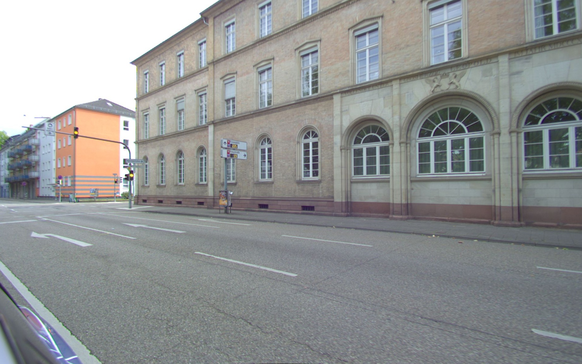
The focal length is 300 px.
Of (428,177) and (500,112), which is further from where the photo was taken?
(428,177)

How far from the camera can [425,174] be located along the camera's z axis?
12433mm

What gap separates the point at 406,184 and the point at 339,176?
10.2 ft

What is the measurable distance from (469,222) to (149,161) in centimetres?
2552

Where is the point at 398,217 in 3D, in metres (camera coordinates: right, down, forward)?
(4.60, 1.47, 12.48)

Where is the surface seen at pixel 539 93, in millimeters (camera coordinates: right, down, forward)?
(8237, -2766, 9863)

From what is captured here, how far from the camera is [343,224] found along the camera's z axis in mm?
11799

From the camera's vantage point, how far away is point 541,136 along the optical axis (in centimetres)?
1013

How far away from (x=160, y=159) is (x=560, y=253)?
87.5 ft

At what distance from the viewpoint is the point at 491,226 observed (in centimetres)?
1040

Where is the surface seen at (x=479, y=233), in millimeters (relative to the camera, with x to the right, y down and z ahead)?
(5840, 1542, 9162)

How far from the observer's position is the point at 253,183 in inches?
719

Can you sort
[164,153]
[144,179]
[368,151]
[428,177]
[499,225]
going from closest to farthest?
[499,225], [428,177], [368,151], [164,153], [144,179]

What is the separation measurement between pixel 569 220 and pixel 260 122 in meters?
14.2

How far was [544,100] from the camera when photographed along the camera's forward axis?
395 inches

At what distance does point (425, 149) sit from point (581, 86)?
4.91m

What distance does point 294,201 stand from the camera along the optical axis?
16085 mm

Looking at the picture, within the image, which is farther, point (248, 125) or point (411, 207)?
point (248, 125)

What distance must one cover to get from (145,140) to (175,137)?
5.06 metres

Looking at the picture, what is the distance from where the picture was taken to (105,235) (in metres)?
9.71

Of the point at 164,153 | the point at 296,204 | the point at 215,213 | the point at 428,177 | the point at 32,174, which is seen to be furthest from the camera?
the point at 32,174

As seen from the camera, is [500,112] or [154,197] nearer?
[500,112]

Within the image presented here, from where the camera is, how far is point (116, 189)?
1713 inches
